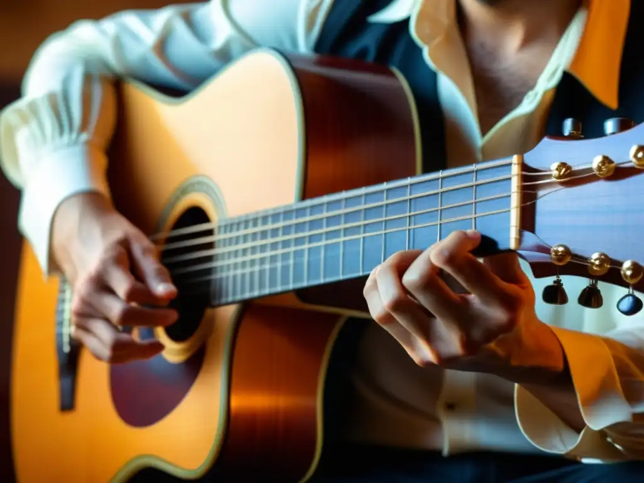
Measured point to point, the fret wire at pixel <362, 235> and the guitar soundhole at pixel <189, 270> are 20.6 centimeters apart.
Comparing the guitar soundhole with the fret wire at pixel <362, 235> by longest dimension, the larger is the guitar soundhole.
Comparing the fret wire at pixel <362, 235> with the guitar soundhole, the object at greater depth is the guitar soundhole.
